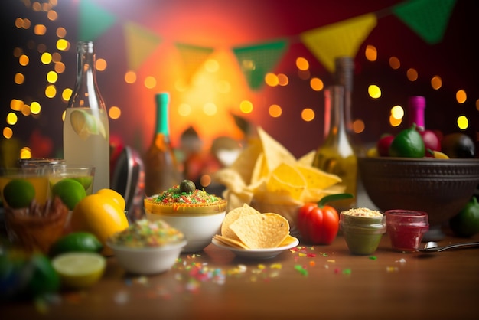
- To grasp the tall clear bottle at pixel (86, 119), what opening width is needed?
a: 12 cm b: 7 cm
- b
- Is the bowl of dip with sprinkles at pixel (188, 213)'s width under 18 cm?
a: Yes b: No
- a
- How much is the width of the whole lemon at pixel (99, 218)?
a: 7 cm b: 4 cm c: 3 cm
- a
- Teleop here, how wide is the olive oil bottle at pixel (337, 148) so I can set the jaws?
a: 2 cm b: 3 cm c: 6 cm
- c
